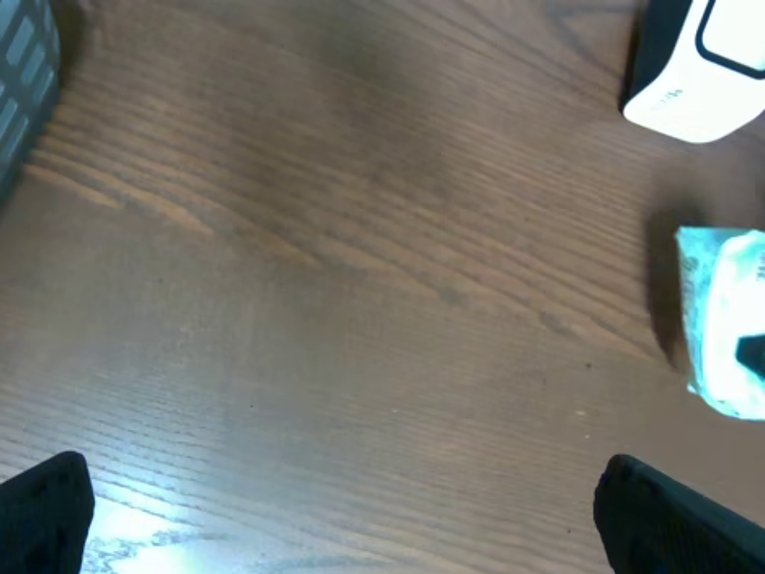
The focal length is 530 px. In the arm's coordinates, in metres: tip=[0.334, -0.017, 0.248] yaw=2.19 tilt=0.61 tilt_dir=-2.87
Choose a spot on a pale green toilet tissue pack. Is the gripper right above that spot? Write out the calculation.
Pale green toilet tissue pack: pixel (752, 270)
Spot straight below the gripper: (246, 392)
Gap right in the picture ≈ 0.324 m
Gap up in the picture ≈ 0.082 m
Picture right, in the arm's axes = (cos(yaw), sin(yaw)) = (cos(2.19), sin(2.19)) = (-0.580, 0.814)
Picture up, in the arm's axes = (-sin(yaw), cos(yaw)) = (-0.814, -0.580)
Move = gap right × picture right + gap up × picture up = 0.324 × (-0.580, 0.814) + 0.082 × (-0.814, -0.580) = (-0.255, 0.216) m
Goal = tip + move = (0.334, -0.017) + (-0.255, 0.216) = (0.079, 0.199) m
Length of the move = √((-0.255)² + 0.216²) = 0.334 m
Lined up (within 0.02 m)? 0.334 ≥ 0.02, so no
